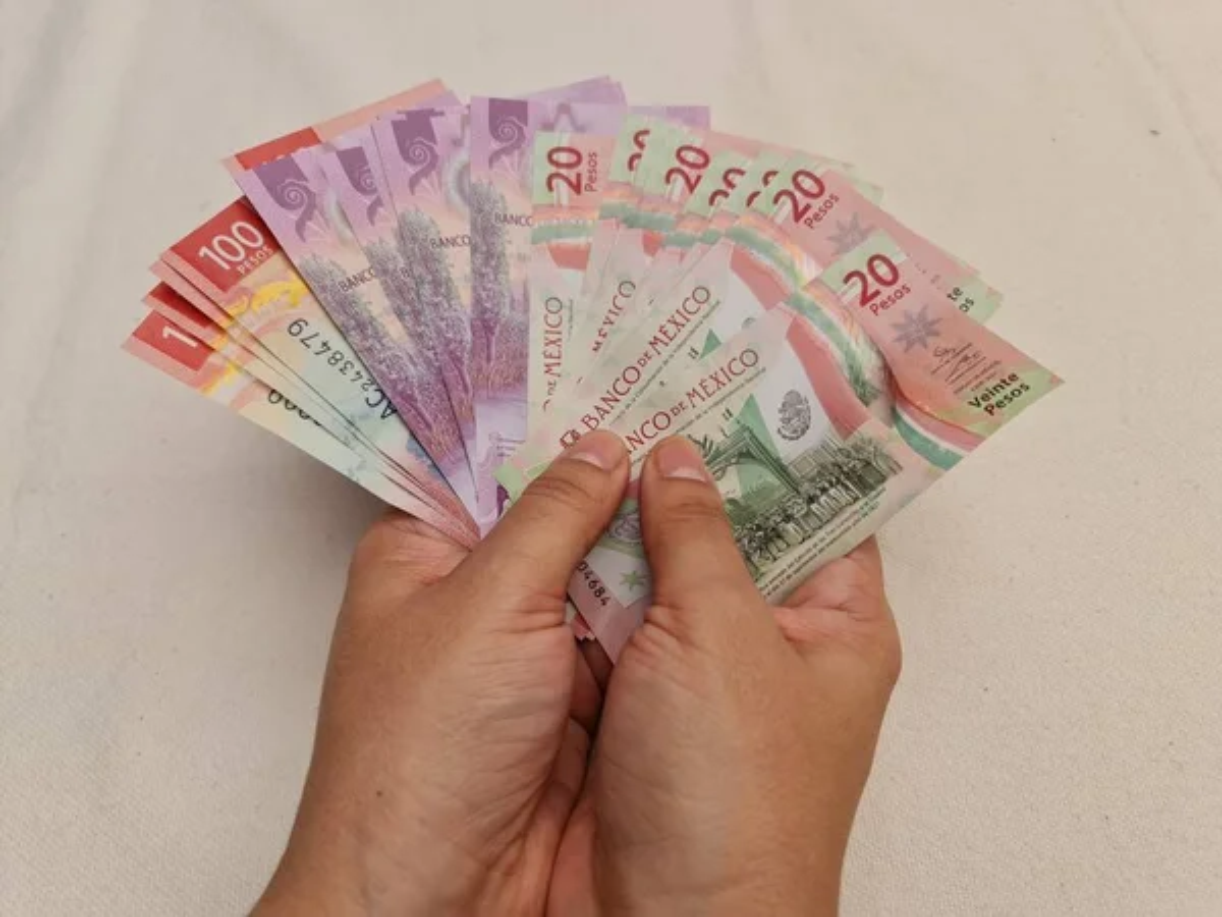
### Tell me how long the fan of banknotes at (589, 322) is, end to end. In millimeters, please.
218 mm

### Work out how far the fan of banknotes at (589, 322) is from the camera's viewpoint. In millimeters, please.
421 mm

